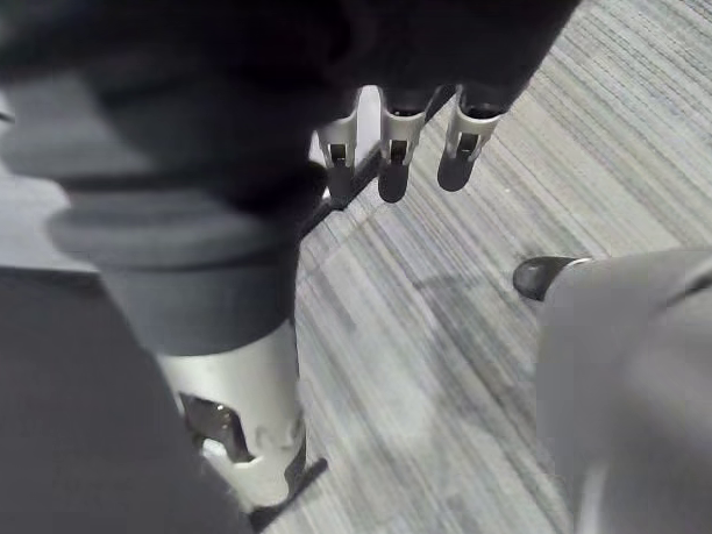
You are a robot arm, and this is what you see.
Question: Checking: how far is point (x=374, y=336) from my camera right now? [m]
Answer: 0.650 m

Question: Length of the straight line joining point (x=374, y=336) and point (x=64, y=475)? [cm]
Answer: 46.7 cm

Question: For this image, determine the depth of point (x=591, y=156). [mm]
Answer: 529 mm

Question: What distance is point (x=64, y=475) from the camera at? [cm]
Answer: 33.6 cm

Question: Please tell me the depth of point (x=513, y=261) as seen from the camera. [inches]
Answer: 22.0 in

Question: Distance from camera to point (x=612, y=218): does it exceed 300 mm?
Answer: yes

